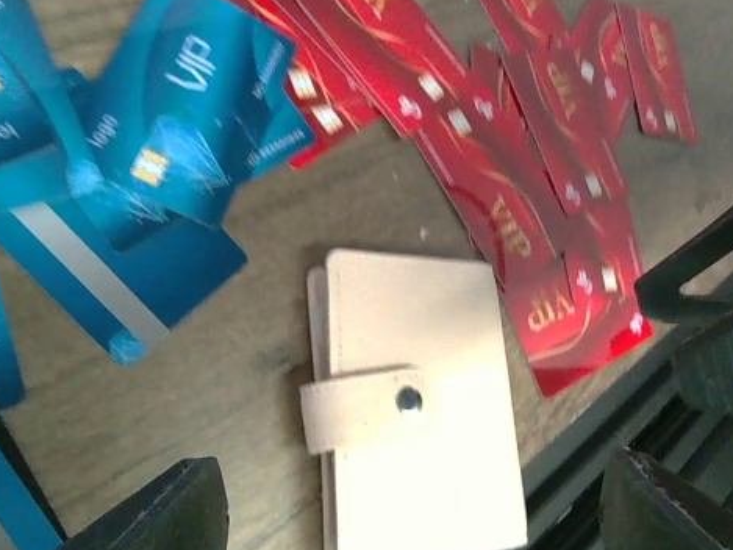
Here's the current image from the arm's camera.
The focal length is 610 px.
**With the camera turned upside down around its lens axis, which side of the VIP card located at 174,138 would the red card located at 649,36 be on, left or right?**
left

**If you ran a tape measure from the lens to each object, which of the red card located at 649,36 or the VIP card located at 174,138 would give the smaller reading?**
the VIP card

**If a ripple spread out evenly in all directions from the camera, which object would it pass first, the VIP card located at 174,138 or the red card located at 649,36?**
the VIP card

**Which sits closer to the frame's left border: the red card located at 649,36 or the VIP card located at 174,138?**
the VIP card

